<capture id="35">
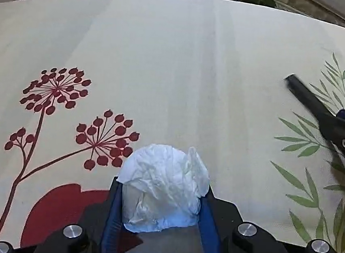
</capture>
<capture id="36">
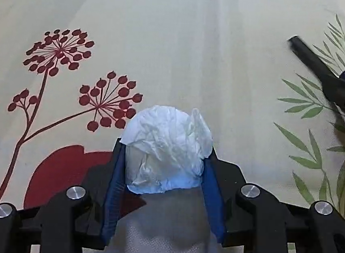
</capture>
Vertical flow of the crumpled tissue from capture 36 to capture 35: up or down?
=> down
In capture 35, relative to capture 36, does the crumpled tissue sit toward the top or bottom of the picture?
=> bottom
